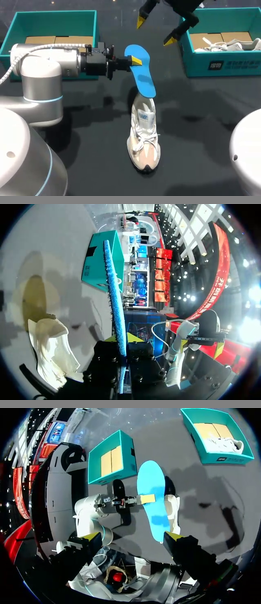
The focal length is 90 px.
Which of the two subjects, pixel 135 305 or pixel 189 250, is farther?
pixel 135 305

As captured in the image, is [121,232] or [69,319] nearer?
[69,319]

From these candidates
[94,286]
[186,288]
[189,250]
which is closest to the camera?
[94,286]

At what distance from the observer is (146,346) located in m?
0.071

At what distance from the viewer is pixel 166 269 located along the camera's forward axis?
6.705 m

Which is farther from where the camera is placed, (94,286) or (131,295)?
(131,295)

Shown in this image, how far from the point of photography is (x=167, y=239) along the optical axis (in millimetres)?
6033

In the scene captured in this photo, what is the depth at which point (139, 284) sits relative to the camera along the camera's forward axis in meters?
7.192

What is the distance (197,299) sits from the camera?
4.021 meters

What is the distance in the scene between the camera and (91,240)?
355 millimetres

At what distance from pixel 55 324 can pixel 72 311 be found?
19.8cm

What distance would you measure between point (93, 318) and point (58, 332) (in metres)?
0.396

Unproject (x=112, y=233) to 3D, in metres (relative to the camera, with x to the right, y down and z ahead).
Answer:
(-0.076, -0.353, 0.344)

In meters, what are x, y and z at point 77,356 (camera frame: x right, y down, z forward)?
(-0.234, 0.256, 0.297)

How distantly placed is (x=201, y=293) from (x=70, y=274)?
5699 mm

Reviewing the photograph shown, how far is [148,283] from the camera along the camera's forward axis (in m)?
7.087

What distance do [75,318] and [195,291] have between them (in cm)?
598.7

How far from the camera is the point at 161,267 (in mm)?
6748

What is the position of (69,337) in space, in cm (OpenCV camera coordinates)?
(-23.3, 14.4, 26.7)

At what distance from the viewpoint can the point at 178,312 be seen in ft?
19.326

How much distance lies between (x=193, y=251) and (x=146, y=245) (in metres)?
3.408

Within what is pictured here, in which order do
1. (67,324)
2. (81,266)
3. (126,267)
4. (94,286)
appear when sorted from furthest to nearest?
(126,267) → (94,286) → (81,266) → (67,324)

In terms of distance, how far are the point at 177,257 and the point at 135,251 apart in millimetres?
3620
